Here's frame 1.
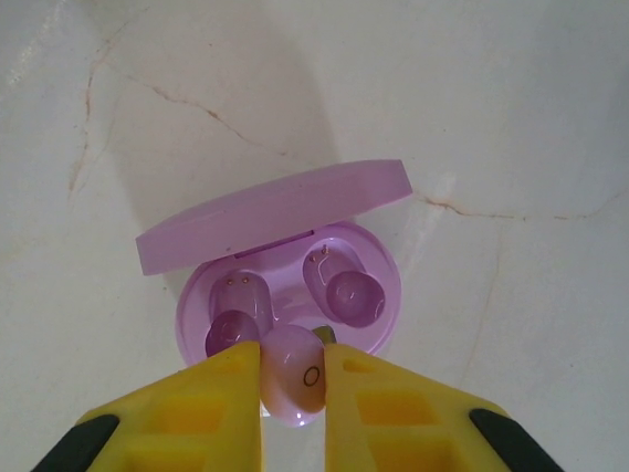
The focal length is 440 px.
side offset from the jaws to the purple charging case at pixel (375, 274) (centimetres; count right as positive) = 2.2
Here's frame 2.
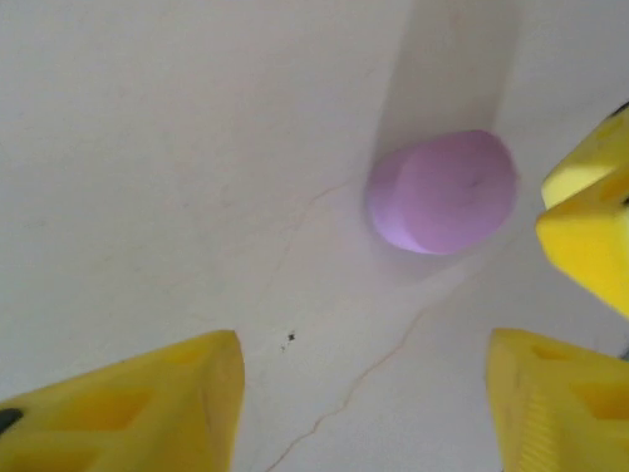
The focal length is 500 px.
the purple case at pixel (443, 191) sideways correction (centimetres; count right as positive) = 2.9
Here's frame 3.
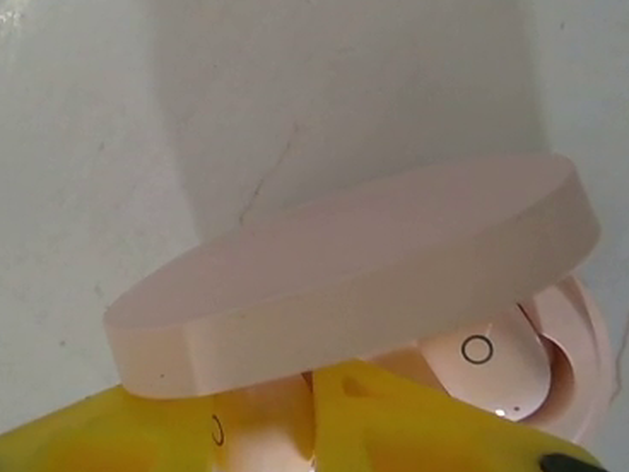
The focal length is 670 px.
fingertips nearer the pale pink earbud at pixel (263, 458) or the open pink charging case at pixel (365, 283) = pale pink earbud
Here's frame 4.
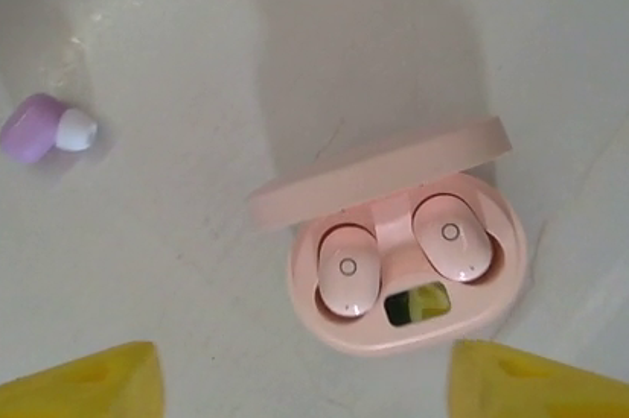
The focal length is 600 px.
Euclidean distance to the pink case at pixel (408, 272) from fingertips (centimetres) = 6.0
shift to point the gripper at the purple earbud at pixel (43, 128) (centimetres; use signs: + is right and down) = (-7.2, -0.5)
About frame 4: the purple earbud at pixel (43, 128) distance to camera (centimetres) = 16.6
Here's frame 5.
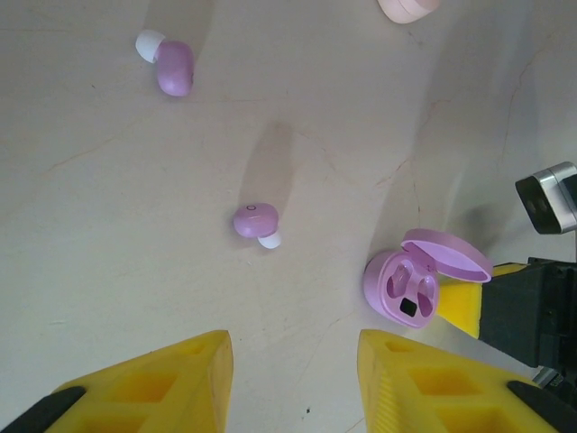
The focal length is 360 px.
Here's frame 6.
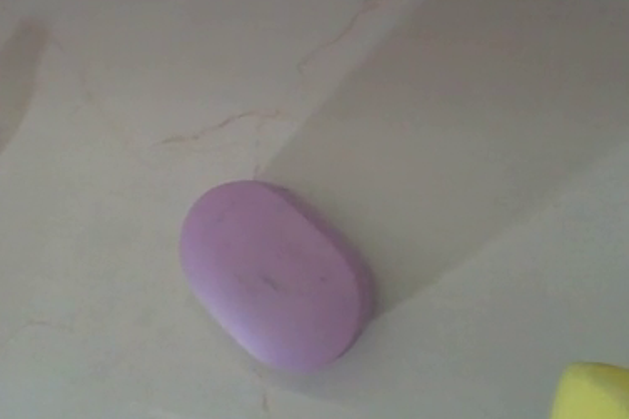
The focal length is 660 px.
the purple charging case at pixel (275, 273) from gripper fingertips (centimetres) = 8.6
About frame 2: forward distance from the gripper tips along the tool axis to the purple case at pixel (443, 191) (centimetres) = 8.8
